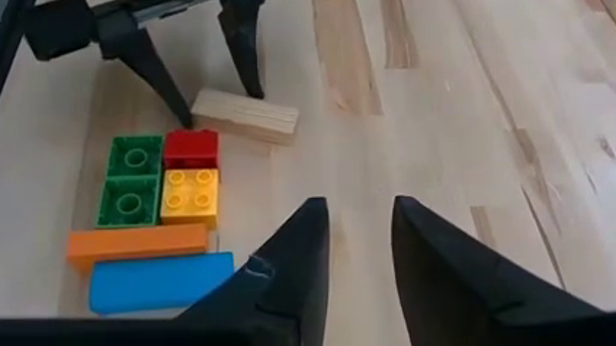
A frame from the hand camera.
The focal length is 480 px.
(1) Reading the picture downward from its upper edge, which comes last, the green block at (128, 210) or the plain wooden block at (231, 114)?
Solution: The green block
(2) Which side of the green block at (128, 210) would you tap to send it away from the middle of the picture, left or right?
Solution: Right
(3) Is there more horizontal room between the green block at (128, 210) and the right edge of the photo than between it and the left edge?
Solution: Yes
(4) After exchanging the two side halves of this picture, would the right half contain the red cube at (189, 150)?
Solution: Yes
